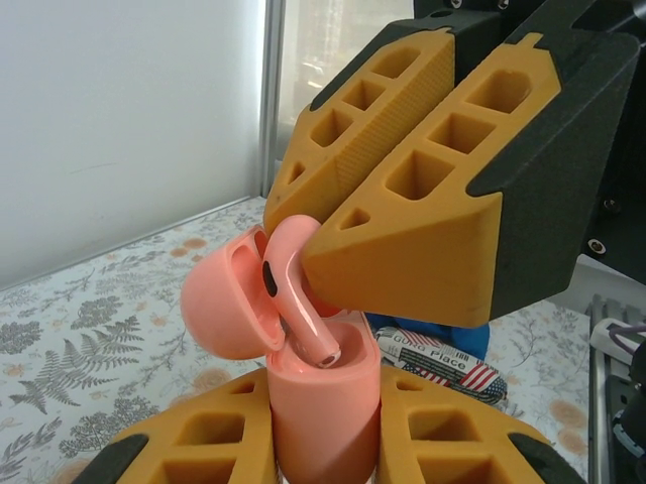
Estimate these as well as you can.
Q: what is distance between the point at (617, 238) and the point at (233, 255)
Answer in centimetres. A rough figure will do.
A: 10 cm
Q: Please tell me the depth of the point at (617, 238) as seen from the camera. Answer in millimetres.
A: 103 mm
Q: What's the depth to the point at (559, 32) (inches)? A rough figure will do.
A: 3 in
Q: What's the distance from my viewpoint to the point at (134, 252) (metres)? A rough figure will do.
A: 0.67 m
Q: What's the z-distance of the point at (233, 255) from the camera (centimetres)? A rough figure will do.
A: 8 cm
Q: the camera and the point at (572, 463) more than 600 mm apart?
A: No
